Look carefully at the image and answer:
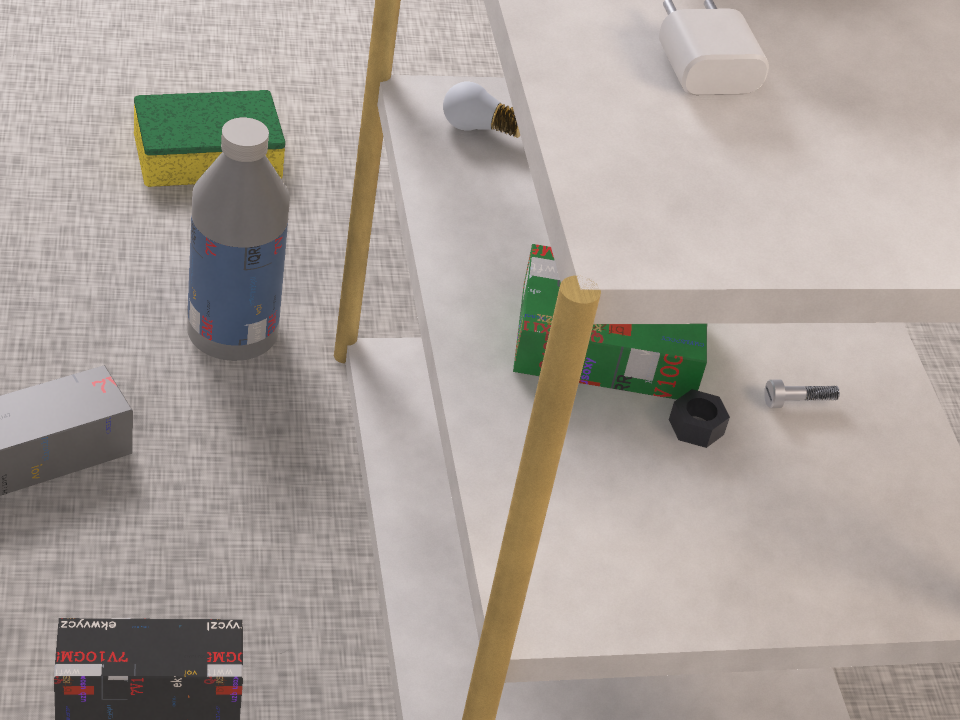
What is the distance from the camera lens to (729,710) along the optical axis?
110.9 cm

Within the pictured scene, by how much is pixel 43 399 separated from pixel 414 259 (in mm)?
301

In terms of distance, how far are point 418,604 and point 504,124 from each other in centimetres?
29.7

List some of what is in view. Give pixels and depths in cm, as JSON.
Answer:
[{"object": "charger", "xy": [712, 50], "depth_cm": 76.3}, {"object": "nut", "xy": [703, 410], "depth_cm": 95.7}]

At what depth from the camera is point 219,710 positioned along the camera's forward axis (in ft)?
2.99

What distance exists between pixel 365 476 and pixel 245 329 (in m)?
0.14

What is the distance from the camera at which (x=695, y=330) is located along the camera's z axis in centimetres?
96.3

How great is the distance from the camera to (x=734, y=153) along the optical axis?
0.75m

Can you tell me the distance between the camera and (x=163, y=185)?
1409 millimetres

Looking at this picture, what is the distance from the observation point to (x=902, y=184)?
2.458 ft

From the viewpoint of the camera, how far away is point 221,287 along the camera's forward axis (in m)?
1.24

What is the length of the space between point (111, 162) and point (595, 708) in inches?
23.66

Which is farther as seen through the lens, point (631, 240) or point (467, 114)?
point (467, 114)

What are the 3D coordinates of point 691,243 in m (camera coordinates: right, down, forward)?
(0.081, -0.044, 0.703)

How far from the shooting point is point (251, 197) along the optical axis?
1200mm

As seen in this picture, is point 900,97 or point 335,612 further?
point 335,612

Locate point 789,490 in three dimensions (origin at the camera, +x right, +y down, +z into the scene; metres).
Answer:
(0.156, 0.066, 0.932)

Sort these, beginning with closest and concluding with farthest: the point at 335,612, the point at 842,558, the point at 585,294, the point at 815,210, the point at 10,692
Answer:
the point at 585,294, the point at 815,210, the point at 842,558, the point at 10,692, the point at 335,612
